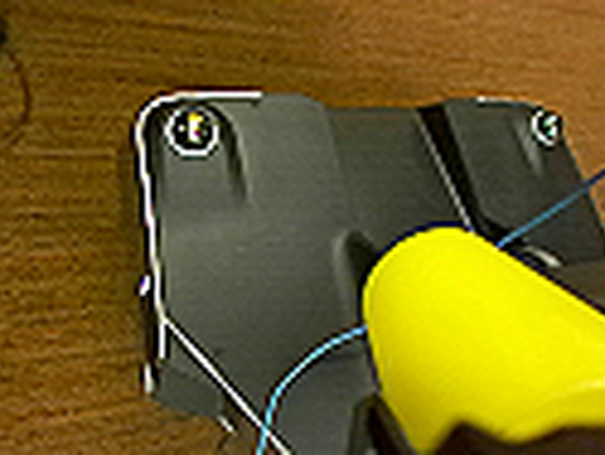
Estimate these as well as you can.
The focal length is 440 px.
Prompt: How far into the scene is the spot at pixel (244, 215), counting from the camera? Tell me briefly.
Response: 47.6 cm from the camera.

Prompt: Distance of the spot at pixel (142, 36) from the lens? Tell me briefly.
Response: Around 79.0 cm.

Prompt: Could you figure out which of the spot at pixel (65, 428) and the spot at pixel (278, 123) is farther away? Answer in a sentence.
Response: The spot at pixel (65, 428) is the more distant one.

